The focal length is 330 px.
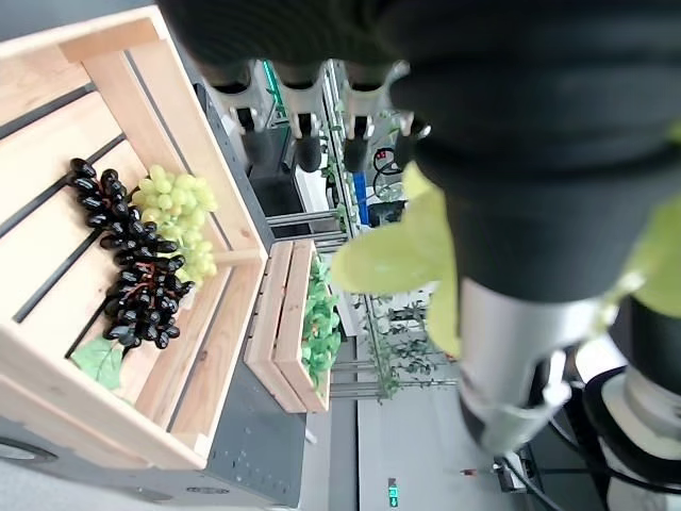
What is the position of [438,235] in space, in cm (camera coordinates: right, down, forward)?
(3.3, -1.4, 12.1)

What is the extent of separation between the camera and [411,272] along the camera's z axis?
0.442 feet

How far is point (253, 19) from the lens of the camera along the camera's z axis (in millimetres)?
68

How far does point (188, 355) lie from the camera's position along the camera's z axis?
1.363 feet

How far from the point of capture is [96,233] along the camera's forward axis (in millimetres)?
348

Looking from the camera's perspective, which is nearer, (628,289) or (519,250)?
(519,250)

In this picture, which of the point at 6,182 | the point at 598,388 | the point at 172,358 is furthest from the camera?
the point at 172,358

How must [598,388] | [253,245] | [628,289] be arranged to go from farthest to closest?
[253,245] → [598,388] → [628,289]

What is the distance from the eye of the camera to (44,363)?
0.660ft

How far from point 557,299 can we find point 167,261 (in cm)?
39.7

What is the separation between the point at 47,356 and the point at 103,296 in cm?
16.8

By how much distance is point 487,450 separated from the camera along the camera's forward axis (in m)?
0.099

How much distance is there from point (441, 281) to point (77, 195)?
37.6 cm

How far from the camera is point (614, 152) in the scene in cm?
5.1

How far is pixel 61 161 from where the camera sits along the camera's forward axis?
0.325m

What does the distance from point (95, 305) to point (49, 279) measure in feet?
0.159

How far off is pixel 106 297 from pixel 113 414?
0.153 m

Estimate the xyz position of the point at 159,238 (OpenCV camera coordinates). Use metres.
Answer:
(-0.213, -0.040, 0.378)

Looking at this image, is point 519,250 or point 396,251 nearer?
point 519,250

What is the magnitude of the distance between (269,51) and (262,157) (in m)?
0.094

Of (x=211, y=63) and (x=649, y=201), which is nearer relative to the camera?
(x=649, y=201)

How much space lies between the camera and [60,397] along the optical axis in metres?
0.234

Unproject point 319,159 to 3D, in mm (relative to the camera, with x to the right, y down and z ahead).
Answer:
(-16, -64, 184)
